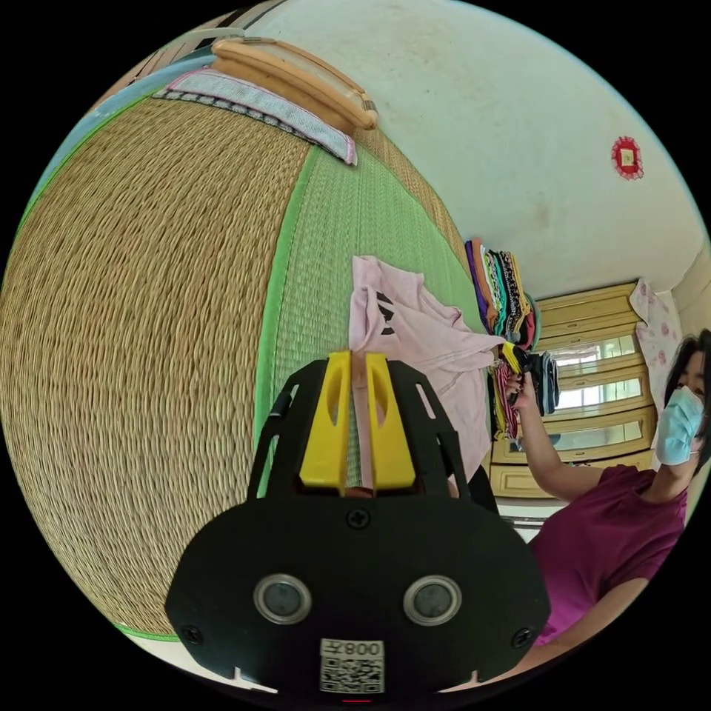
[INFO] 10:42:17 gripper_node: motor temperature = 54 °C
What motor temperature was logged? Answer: 54 °C
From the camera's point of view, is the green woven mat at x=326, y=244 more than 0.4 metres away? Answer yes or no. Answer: No
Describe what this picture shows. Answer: A fisheye view from a black gripper with yellow fingers shows a pink shirt lying on woven mats, with a masked person, stacks of folded clothes and a wooden cabinet to the right.
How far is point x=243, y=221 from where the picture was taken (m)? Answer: Estimated at 0.170 metres.
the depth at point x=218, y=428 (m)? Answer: I'd estimate 0.139 metres.
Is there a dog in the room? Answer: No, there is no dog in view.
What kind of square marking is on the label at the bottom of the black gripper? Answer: A QR code
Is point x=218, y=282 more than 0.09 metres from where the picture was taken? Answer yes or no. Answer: Yes
